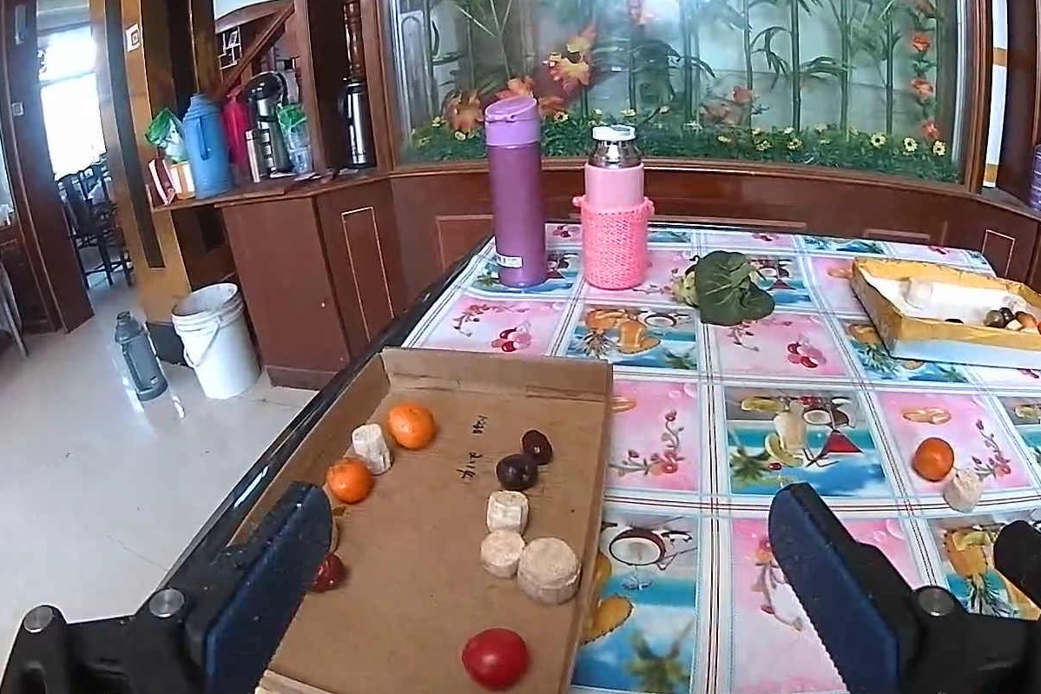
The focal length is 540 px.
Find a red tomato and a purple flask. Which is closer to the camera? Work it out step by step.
Red tomato: pixel (493, 657), depth: about 21.5 cm
Purple flask: pixel (512, 121), depth: about 55.9 cm
Depths: 21.5 < 55.9
Closer to the camera: red tomato
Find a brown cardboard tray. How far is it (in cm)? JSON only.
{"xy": [372, 650], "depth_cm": 23.9}
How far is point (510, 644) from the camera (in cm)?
22.2
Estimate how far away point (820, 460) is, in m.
0.352
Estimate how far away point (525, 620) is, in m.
0.257
